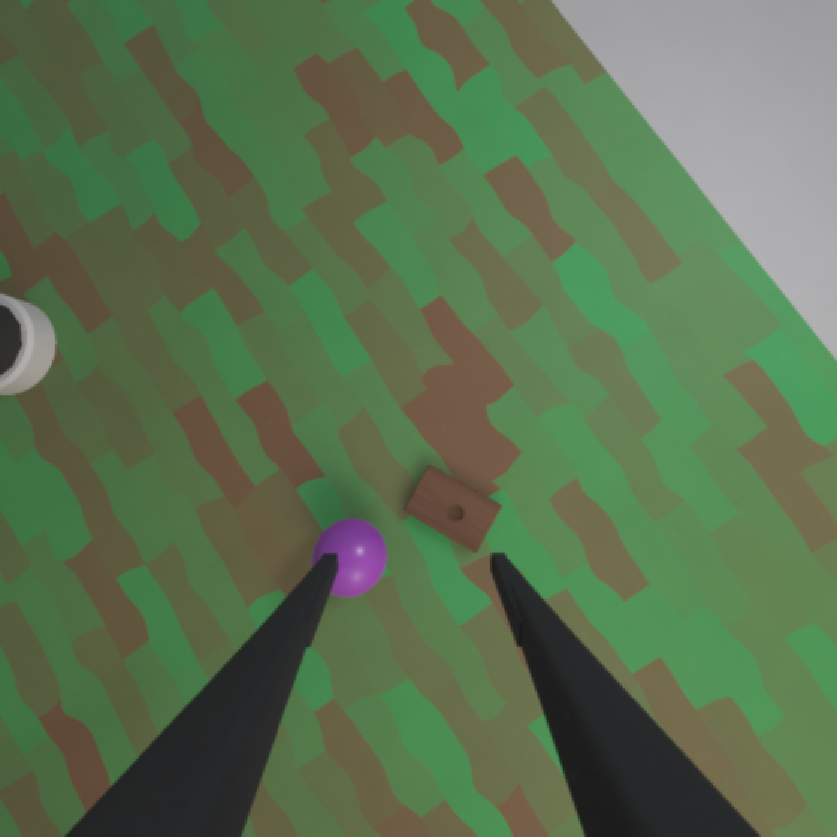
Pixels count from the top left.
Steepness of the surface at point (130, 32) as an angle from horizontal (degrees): 0
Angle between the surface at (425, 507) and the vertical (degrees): 90
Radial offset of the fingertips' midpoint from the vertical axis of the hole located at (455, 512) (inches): 1.1
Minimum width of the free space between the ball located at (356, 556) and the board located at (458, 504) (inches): 1.0
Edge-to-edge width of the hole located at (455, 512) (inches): 0.6
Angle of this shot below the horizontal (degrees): 86
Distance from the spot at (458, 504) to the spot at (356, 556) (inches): 3.6
